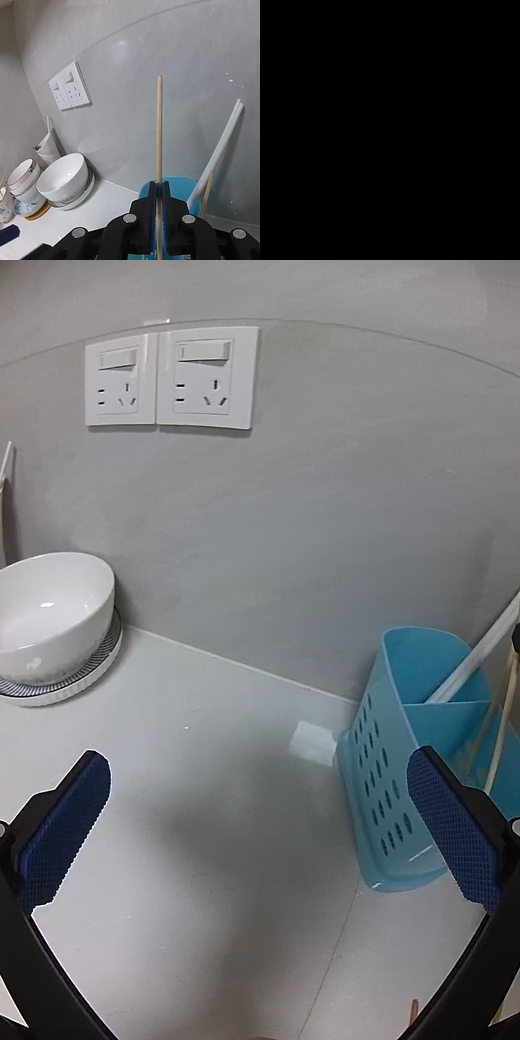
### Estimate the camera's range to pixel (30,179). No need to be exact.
Approximately 43cm

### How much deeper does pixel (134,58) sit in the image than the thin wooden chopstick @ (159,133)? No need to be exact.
Approximately 7cm

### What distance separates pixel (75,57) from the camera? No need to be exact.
Approximately 27cm

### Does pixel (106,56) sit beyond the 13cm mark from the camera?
Yes

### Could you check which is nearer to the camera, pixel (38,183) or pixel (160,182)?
Pixel (160,182)

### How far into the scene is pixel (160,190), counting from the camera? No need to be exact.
Approximately 11cm

